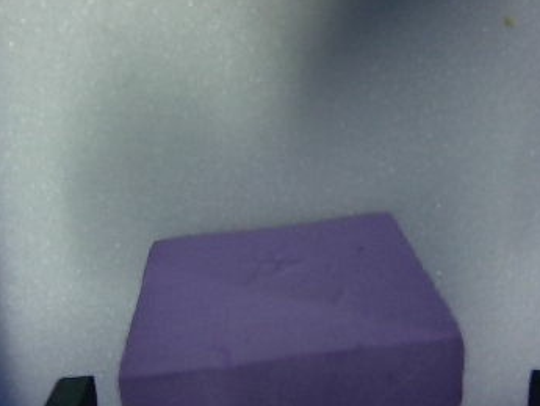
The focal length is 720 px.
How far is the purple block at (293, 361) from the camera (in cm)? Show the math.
Actual size ≈ 5.8 cm
Endpoints: (122, 361), (462, 361)
Size in pixels = 462 - 122 = 340 px
Depth = focal length · actual size / size in pixels = 720 · 5.8 / 340 = 12.3 cm
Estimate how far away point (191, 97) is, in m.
0.17
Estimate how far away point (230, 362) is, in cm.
12.2
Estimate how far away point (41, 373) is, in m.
0.19
